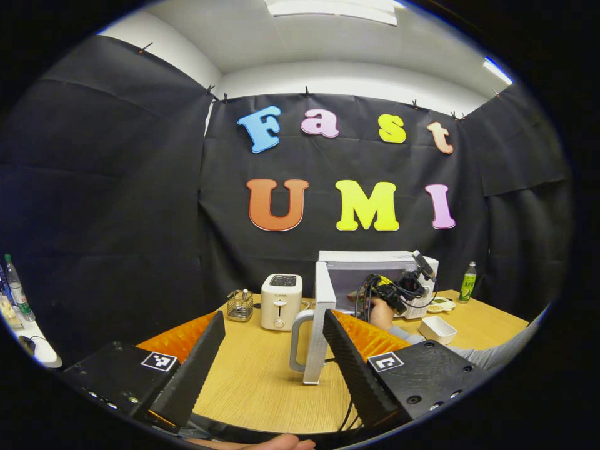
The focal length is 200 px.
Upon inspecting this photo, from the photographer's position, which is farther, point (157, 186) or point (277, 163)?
point (277, 163)

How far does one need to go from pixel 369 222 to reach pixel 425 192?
0.412 meters

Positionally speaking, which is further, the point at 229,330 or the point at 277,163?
the point at 277,163

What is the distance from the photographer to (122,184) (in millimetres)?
520

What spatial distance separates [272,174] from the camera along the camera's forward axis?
99.8 cm

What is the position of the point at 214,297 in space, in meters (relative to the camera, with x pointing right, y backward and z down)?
(-0.447, -0.924, 0.437)

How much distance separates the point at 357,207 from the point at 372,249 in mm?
255

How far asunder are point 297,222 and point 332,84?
1140 millimetres

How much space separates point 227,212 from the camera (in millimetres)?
954

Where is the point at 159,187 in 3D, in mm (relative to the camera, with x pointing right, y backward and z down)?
(-600, -691, -191)

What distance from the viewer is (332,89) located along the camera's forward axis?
3.448 ft

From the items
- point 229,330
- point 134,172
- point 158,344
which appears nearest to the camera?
point 158,344

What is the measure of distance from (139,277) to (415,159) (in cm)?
154.8

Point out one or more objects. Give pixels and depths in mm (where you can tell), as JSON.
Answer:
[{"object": "toaster", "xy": [282, 301], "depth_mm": 520}, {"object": "bottle", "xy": [467, 282]}, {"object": "dish", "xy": [437, 329]}, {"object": "wall cloth", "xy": [120, 206], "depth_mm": 520}, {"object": "bench", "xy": [269, 381]}, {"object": "microwave", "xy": [324, 287], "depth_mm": 338}]

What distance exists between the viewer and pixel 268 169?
998mm

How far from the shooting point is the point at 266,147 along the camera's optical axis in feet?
3.304

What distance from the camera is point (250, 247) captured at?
0.949m

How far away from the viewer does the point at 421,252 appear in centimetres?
93.3
